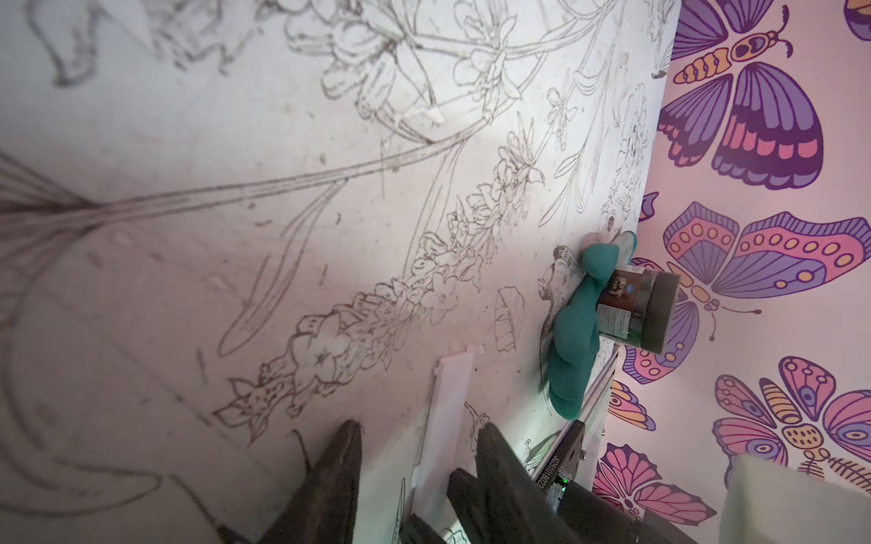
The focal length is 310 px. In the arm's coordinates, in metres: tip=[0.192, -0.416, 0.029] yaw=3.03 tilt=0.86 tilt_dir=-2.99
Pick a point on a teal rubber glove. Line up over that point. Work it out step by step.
Teal rubber glove: at (573, 352)
Where the gripper would land: (382, 412)
Offset right in the image ≈ 0.150 m
Offset up in the image ≈ -0.034 m, after correcting for the viewing angle (in raw pixels, the point is above the landing spot)
Image right, in the arm's axes = (cos(yaw), sin(yaw)) = (cos(3.03), sin(3.03)) = (-0.994, 0.111)
Image up, in the arm's axes = (-sin(yaw), cos(yaw)) = (-0.111, -0.994)
Move = offset right × image right + offset up × image up = 0.150 × (-0.994, 0.111) + (-0.034) × (-0.111, -0.994) = (-0.145, 0.050) m
Target = tip + move = (0.192, -0.416) + (-0.145, 0.050) = (0.047, -0.366) m
Distance to move = √((-0.145)² + 0.050²) = 0.153 m
Lined up before moving (within 0.02 m)? 0.153 ≥ 0.02, so no
